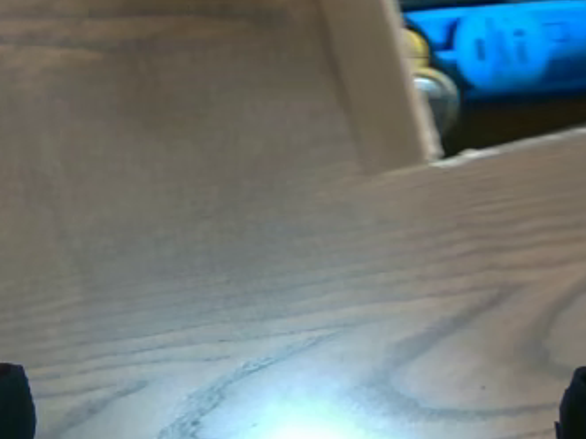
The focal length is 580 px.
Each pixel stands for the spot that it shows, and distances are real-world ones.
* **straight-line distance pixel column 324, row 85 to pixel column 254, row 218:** 9 centimetres
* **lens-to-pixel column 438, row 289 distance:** 34 centimetres
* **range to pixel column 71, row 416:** 31 centimetres
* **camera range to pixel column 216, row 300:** 32 centimetres
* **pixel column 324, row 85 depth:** 33 centimetres
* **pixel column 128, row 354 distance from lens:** 31 centimetres
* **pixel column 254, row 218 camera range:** 32 centimetres
